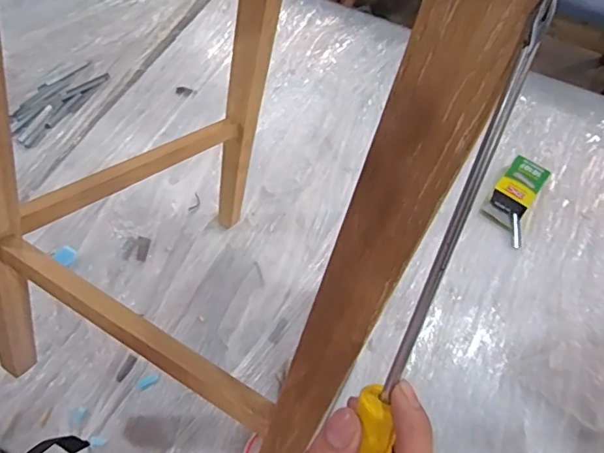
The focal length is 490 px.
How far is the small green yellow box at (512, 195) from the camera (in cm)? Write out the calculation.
Edges: (533, 161), (497, 221)
Actual size ≈ 13.8 cm
Size in pixels = √((533 − 497)² + (221 − 161)²) = 70 px
Depth = focal length × actual size / size in pixels = 490 × 13.8 / 70 = 96.6 cm
